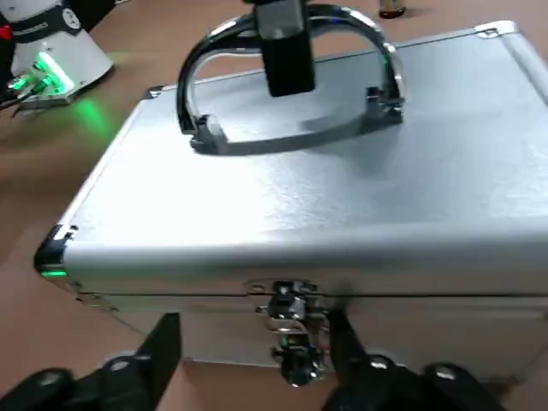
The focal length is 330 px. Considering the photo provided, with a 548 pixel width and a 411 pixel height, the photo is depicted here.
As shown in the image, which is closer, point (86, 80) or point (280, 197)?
point (280, 197)

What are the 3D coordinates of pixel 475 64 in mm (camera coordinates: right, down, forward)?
(103, -73, 169)

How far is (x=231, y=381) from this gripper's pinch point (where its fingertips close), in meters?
0.122

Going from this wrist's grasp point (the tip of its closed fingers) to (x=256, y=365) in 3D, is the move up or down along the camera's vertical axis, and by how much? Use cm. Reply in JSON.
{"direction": "down", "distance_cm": 5.9}

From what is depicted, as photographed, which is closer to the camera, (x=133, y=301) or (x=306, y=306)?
(x=306, y=306)

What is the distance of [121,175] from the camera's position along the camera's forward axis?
178 mm

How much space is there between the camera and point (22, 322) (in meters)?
0.338

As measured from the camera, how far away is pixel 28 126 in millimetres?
669

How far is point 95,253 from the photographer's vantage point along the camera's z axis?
14.7cm

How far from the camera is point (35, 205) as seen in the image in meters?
0.473

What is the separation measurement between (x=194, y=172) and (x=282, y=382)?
6.59 inches

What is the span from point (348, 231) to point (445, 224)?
3.3cm

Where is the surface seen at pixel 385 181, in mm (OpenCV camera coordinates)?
(45, -10, 134)

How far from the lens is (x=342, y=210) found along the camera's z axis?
0.426 ft

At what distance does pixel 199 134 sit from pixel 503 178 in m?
0.140

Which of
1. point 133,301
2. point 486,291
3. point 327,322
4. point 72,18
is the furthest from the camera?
point 72,18

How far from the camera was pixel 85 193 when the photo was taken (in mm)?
176

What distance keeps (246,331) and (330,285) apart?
0.252ft

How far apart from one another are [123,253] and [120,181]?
0.161ft

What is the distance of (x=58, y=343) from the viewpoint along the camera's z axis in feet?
1.015

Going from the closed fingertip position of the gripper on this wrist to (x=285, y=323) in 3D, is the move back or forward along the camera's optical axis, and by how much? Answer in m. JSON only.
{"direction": "back", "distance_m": 0.020}

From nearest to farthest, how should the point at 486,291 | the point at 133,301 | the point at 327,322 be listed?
the point at 486,291 → the point at 327,322 → the point at 133,301

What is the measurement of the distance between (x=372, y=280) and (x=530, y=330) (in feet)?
0.257

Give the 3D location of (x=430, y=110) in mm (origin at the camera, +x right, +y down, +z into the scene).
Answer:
(73, -46, 155)

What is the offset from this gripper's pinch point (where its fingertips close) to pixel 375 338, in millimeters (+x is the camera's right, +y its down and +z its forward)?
(58, 10, 6)

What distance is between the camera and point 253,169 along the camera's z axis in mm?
159
